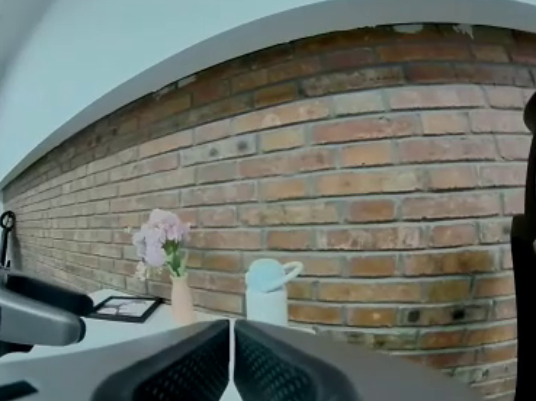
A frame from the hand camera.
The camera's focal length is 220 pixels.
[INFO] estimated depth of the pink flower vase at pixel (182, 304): 52.7 cm.
